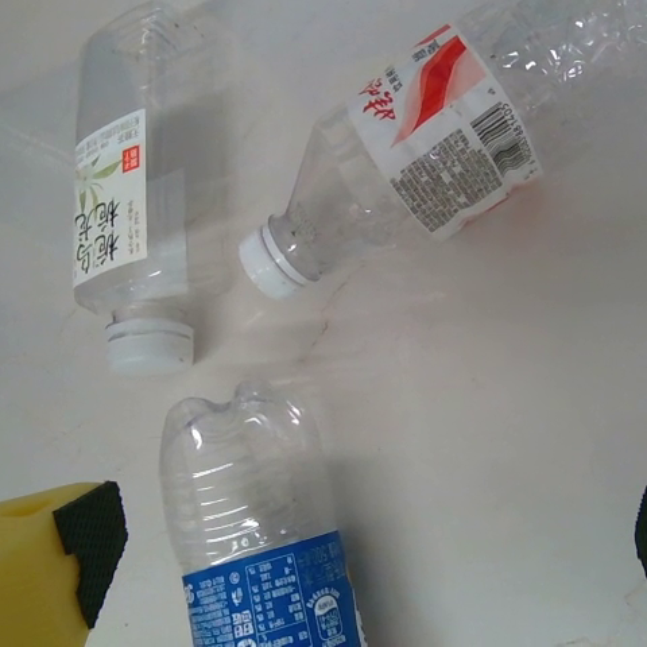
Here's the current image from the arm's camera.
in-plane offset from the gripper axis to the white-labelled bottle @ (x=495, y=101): 4 centimeters to the right, 6 centimeters up
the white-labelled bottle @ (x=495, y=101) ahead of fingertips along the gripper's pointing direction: 11 centimeters
